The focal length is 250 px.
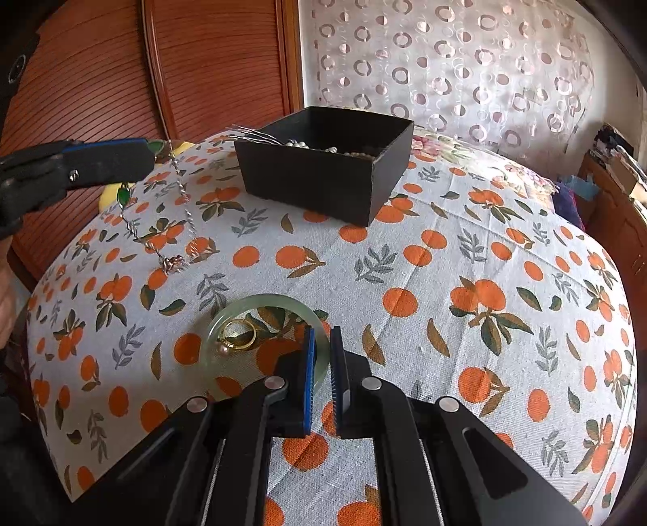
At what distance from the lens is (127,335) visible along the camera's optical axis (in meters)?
0.134

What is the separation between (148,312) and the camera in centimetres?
14.6

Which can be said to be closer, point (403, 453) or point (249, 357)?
point (403, 453)

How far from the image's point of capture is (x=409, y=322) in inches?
5.30

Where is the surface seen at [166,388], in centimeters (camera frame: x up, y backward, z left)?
(-6.7, -11.2, 9.0)

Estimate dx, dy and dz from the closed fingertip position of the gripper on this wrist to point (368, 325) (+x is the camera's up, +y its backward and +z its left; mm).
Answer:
(7, -6, -25)

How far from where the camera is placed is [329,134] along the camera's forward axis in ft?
0.852

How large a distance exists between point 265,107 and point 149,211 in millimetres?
1096

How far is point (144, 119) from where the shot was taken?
57.6 cm

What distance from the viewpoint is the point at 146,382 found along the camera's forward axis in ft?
0.373

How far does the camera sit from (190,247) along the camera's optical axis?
7.32 inches

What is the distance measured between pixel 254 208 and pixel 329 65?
2217mm

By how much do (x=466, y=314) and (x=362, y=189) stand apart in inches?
4.20

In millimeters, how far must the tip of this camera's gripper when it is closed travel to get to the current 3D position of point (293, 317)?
24

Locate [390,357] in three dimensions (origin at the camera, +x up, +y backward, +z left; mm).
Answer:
(-44, -123, -36)

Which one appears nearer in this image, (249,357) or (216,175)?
(249,357)

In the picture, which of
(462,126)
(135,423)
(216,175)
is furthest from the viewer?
(462,126)

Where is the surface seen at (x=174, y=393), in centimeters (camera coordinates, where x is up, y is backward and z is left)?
(-6.8, -11.1, 8.4)

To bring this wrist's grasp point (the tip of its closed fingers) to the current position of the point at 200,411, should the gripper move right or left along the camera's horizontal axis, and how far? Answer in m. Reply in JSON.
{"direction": "left", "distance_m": 0.039}

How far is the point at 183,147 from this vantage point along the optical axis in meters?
0.515

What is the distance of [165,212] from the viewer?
0.741ft

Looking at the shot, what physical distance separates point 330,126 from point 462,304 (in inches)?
9.26

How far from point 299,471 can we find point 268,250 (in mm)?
143

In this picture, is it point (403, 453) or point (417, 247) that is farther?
point (417, 247)

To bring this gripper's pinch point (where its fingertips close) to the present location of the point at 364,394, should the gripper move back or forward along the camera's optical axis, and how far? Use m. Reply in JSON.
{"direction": "back", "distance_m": 0.054}

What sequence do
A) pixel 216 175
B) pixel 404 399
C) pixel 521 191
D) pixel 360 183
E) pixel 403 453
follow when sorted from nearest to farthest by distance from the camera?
pixel 403 453, pixel 404 399, pixel 360 183, pixel 216 175, pixel 521 191

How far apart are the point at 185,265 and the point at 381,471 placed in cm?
18.3
